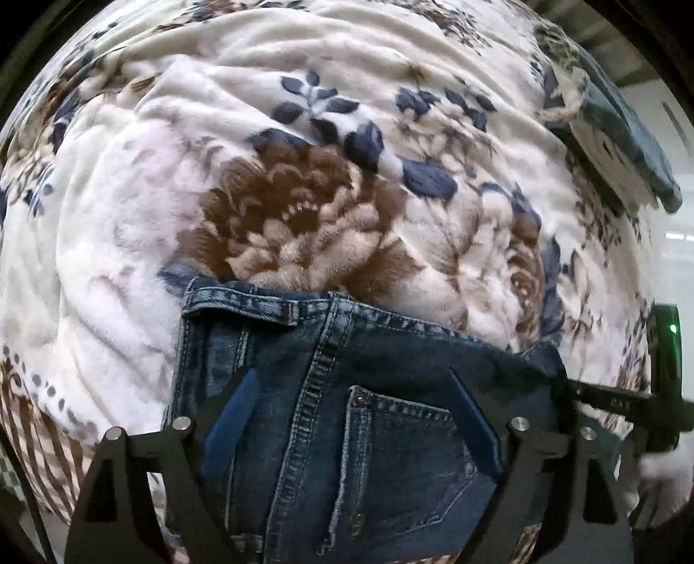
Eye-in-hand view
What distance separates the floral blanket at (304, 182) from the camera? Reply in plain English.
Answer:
The camera depth at the floral blanket at (304, 182) is 164 millimeters.
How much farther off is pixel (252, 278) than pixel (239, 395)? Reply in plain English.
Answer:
How much farther pixel (252, 278) is than pixel (239, 395) from the camera: 65 millimeters.
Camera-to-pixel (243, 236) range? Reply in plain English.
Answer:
The camera depth at pixel (243, 236) is 154 millimeters.
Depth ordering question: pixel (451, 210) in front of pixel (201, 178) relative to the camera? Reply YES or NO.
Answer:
NO
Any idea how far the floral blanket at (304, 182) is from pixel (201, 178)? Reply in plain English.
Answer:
Straight-line distance, the floral blanket at (304, 182) to pixel (201, 178): 71 millimeters.
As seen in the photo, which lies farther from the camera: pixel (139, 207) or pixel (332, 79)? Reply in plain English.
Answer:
Of pixel (139, 207) and pixel (332, 79), the one farther from the camera is pixel (332, 79).
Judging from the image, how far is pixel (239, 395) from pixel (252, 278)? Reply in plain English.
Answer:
The actual distance between pixel (239, 395) and pixel (252, 278) is close to 82 millimeters.
